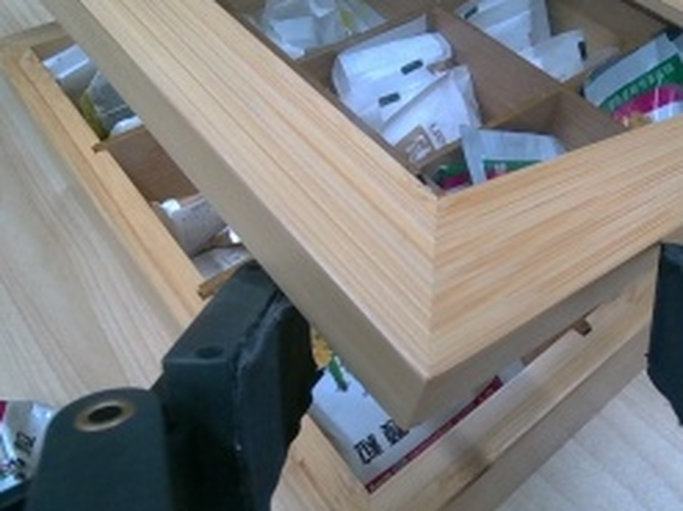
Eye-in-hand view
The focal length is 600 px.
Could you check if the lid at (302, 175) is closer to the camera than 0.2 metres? yes
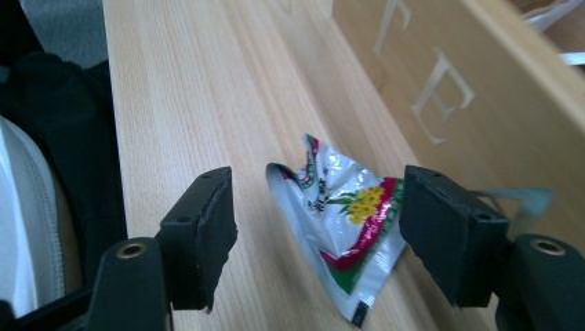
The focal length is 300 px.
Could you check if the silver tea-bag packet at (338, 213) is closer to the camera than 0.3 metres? yes
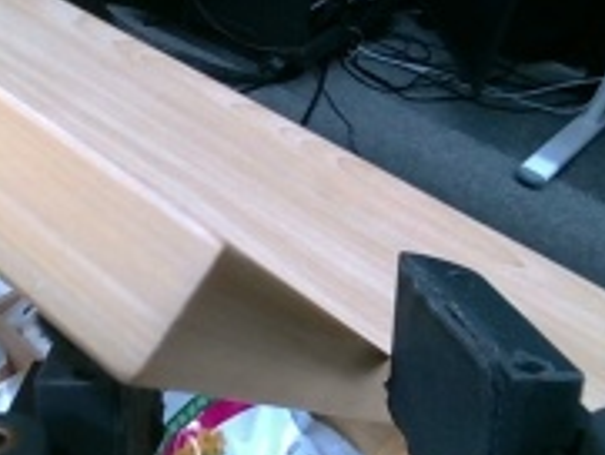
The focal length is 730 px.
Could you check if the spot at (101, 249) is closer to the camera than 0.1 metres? yes
